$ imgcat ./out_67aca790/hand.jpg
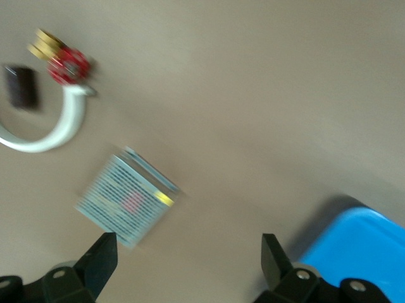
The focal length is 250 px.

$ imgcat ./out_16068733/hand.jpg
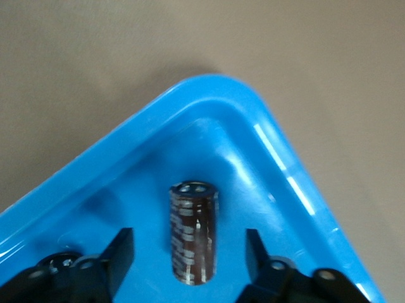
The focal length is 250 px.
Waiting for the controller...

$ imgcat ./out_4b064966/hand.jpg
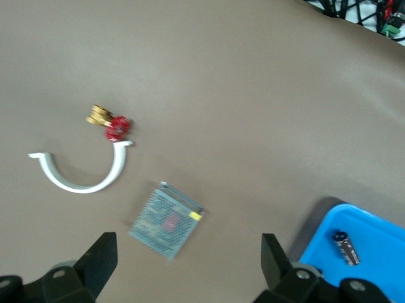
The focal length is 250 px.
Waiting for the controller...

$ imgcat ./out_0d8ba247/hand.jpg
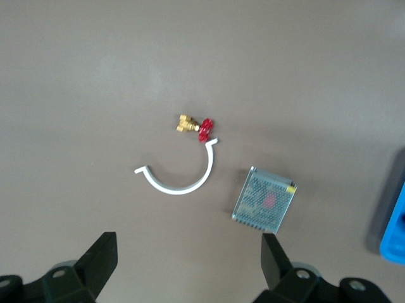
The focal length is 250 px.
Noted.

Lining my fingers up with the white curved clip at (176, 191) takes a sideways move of 0.053m left.
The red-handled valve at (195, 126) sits 0.377m from the gripper's fingertips.
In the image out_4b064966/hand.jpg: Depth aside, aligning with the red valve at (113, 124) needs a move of 0.154m left and 0.091m up.
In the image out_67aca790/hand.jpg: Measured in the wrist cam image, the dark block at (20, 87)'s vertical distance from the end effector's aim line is 0.141m up.
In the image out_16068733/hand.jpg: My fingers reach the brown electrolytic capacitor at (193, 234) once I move 0.004m right, 0.016m up and 0.017m back.
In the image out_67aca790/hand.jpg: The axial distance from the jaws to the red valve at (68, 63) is 0.168m.
